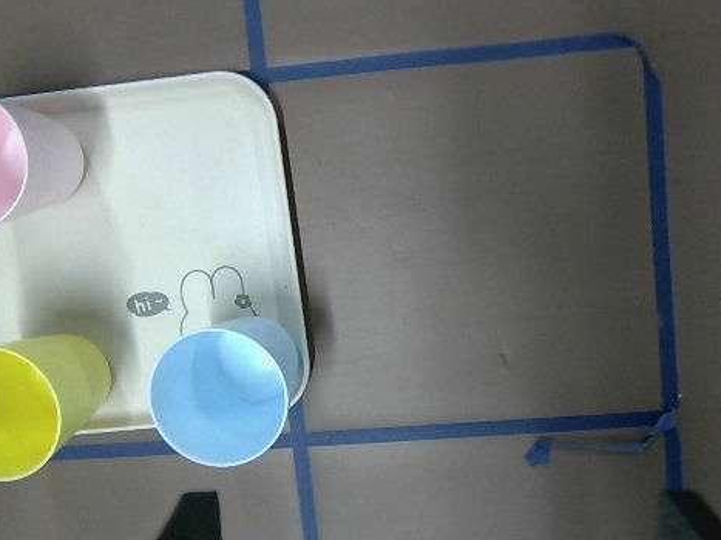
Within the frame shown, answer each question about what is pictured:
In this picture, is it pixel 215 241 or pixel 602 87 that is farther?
pixel 215 241

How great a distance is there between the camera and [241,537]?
49.7 cm

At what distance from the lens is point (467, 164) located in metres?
0.44

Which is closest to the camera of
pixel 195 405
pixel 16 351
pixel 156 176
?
pixel 16 351

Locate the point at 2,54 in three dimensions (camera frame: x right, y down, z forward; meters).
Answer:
(-0.229, -0.138, 0.464)

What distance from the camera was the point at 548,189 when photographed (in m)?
0.44

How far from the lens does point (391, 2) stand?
43.3 cm

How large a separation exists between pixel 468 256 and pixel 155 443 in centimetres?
24.5

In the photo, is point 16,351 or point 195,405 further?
point 195,405

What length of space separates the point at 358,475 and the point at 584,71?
29.6 centimetres

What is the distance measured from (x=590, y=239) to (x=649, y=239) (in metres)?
0.04

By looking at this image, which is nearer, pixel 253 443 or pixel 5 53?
pixel 253 443

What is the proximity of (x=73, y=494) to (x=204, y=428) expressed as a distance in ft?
0.48

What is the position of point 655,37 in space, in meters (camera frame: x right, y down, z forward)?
(0.177, -0.139, 0.418)

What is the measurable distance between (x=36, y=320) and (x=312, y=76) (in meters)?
0.24

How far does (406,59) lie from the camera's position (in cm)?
43.7

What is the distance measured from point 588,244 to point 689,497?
12.57 inches

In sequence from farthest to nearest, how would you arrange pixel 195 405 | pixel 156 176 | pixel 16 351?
1. pixel 156 176
2. pixel 195 405
3. pixel 16 351

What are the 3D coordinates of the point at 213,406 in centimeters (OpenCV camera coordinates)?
(-9.0, 8.4, 44.7)

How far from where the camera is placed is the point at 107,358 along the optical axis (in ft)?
1.59

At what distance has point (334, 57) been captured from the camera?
0.44 m

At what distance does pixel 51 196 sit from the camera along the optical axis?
0.43 m

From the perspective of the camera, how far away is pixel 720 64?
41.6 cm
